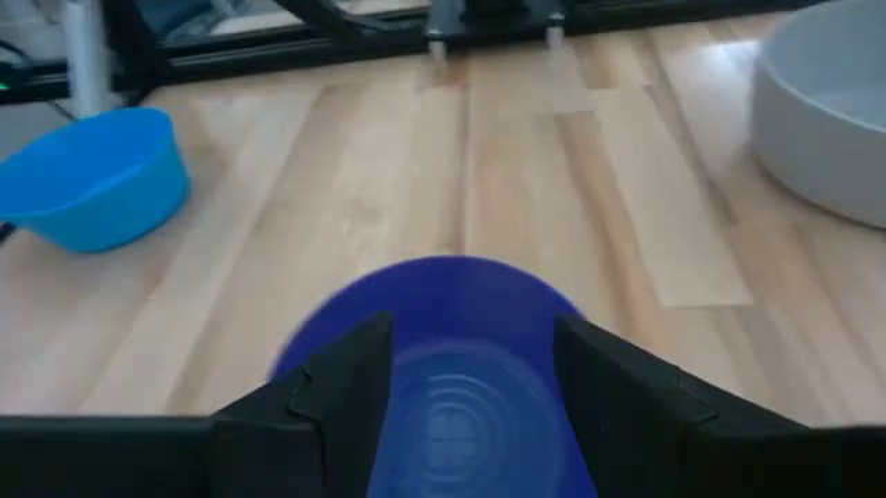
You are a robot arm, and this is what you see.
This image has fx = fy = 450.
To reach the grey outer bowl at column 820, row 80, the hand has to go right.
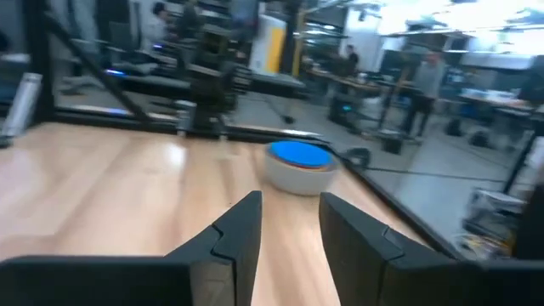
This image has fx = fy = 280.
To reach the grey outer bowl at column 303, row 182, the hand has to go right.
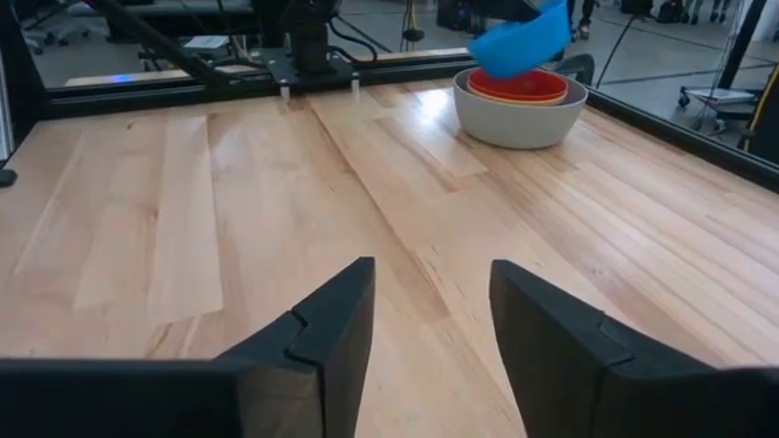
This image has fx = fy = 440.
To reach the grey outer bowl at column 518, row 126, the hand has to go right.
